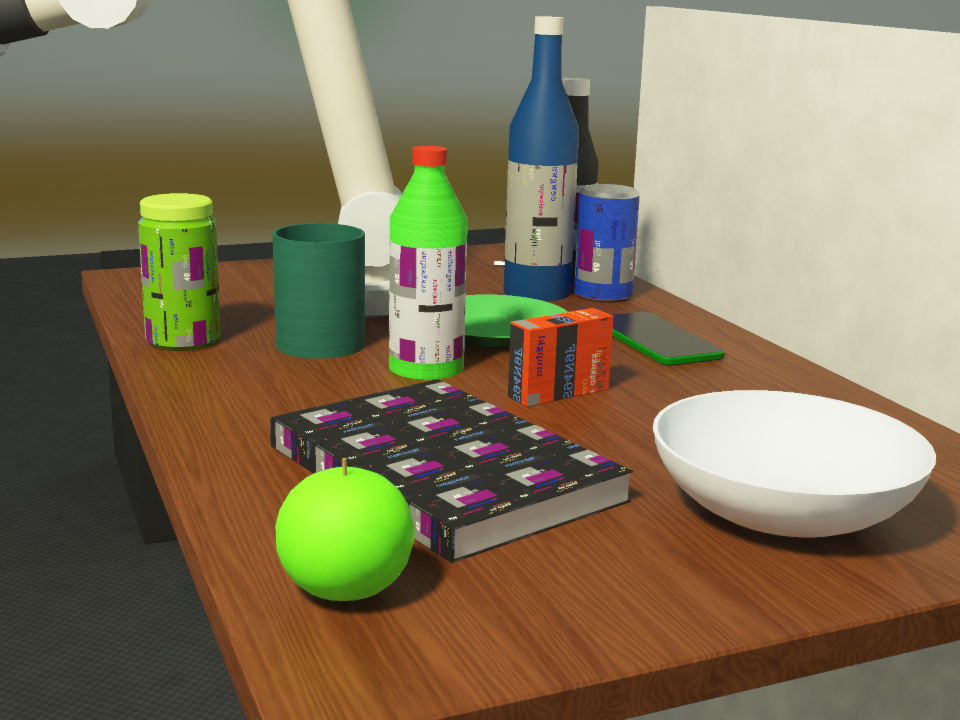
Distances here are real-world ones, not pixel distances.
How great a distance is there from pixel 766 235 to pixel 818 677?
0.513 meters

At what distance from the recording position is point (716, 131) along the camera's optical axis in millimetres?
1473

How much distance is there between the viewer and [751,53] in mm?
1392

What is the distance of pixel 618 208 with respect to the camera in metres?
1.301

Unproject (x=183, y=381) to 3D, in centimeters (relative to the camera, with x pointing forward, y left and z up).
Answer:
(105.6, 25.9, -1.9)

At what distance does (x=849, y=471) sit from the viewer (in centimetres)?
87.1

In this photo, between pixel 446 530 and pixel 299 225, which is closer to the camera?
pixel 446 530

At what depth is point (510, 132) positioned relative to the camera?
4.287 feet

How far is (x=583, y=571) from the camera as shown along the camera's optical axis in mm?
748

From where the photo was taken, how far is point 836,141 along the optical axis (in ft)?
4.169

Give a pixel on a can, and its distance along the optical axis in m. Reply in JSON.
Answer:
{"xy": [606, 242], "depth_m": 1.312}

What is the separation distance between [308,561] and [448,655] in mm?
94

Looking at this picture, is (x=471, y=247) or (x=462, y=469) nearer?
(x=462, y=469)

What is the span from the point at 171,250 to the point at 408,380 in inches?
9.76

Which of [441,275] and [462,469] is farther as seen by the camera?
[441,275]

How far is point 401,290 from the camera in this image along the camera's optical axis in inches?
41.79

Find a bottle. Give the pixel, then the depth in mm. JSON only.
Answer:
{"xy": [542, 177], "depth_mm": 1293}

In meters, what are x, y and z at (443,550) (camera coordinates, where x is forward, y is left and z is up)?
(0.758, 0.023, -0.119)

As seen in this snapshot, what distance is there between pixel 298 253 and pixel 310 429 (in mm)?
253
